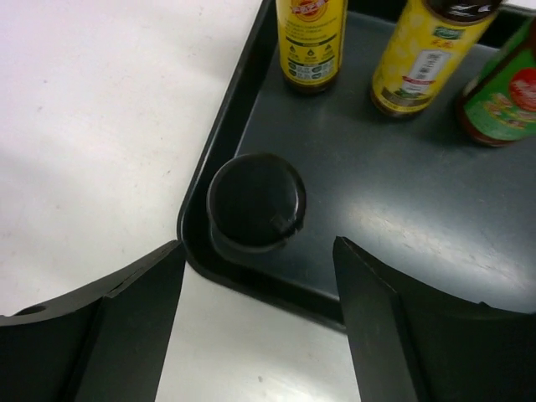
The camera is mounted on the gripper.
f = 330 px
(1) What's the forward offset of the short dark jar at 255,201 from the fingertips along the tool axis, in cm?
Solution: Roughly 0.6 cm
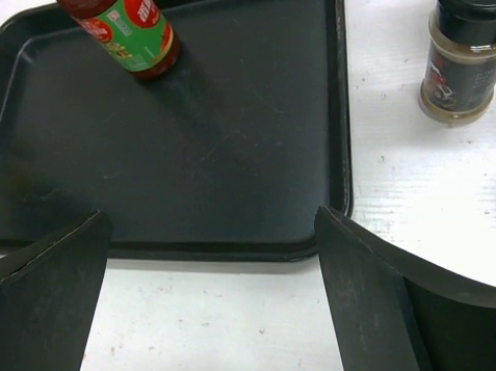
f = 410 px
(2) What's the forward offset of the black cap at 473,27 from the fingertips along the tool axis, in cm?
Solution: Roughly 7.3 cm
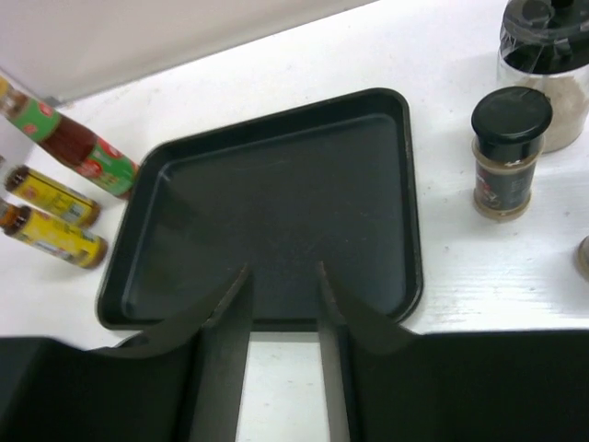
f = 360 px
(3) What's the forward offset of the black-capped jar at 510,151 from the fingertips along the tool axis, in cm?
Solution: Roughly 8.5 cm
